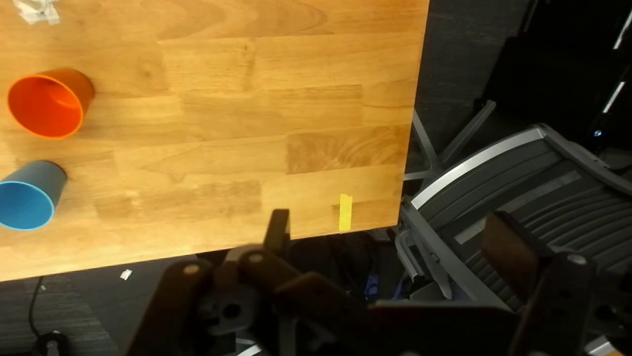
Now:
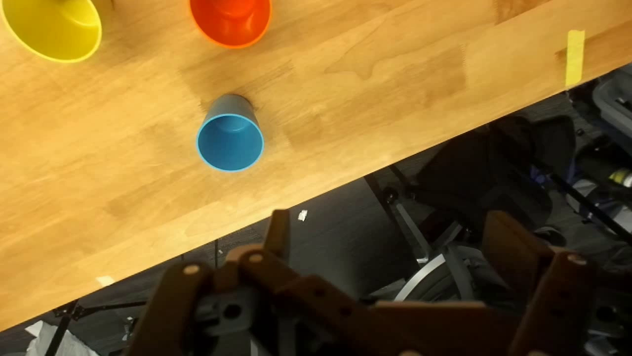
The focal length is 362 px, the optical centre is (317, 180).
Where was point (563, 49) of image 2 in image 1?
[336, 205]
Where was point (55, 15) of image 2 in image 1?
out of view
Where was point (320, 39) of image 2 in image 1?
[142, 144]
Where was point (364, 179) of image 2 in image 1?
[196, 255]
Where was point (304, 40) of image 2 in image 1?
[128, 140]
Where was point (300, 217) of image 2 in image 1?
[122, 276]
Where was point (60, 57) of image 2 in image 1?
out of view
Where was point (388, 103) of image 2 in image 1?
[194, 206]
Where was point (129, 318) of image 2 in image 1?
out of view
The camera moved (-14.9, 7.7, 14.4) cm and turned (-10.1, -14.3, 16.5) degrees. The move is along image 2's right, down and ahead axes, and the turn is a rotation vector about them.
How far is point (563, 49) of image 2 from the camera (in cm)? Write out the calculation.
Same point in image 1: (336, 205)
Lens distortion: small
With the camera's turn undone = (336, 205) rotated by (10.1, 14.3, -16.5) degrees = (426, 121)
Parallax in x = 426 - 563 = -137 px
Pixels from centre = 426 - 317 = 109 px
Depth = (focal length * move right - pixels from centre * move ahead) / parallax = (362 * (-14.9) - 109 * 14.4) / (-137) = (-5393.8 - 1569.6) / (-137) = -6963.4 / (-137) = 50.8 cm
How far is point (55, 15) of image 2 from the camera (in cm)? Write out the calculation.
Same point in image 1: out of view, so can't triangulate
Depth ≈ 37.9 cm
